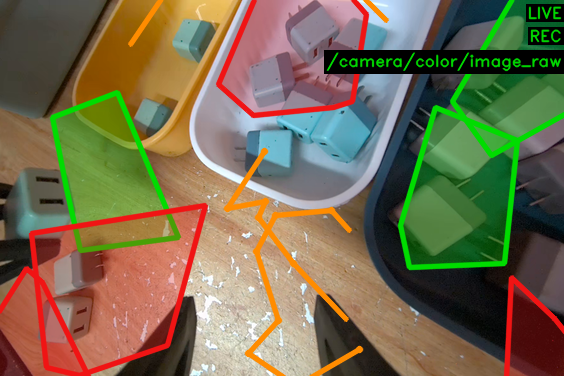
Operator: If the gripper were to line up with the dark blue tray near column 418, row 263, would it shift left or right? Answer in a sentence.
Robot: To line up with the dark blue tray near column 418, row 263, the gripper must shift right.
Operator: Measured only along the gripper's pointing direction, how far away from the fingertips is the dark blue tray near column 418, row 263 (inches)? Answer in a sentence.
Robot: Counting only the direction the gripper points, the dark blue tray near column 418, row 263 is ahead of the jaw tips by 2.8 inches.
